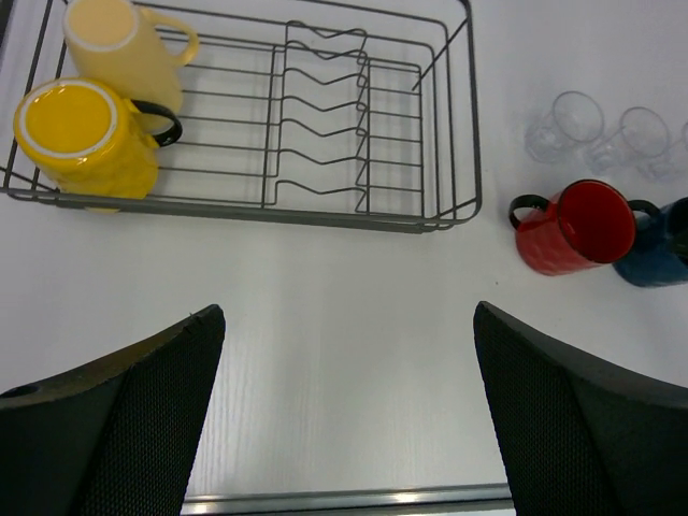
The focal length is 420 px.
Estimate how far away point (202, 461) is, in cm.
38.4
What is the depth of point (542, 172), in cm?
51.7
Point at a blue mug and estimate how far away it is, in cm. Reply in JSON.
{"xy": [650, 263], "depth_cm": 45.1}
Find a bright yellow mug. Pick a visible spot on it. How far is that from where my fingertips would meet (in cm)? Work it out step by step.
Where the fingertips would meet: at (345, 312), depth ~ 14.9 cm
Bright yellow mug: at (77, 129), depth ~ 32.4 cm
Forward = object depth - fingertip depth = 32.4 - 14.9 = 17.5 cm
Right of the fingertips ~ -21.0 cm
Down from the fingertips ~ -12.0 cm
Distance = sqrt(forward**2 + right**2 + down**2) = sqrt(17.5**2 + (-21.0)**2 + (-12.0)**2) = 29.9 cm
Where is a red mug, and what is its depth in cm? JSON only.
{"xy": [578, 230], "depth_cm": 48.4}
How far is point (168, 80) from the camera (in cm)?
39.0
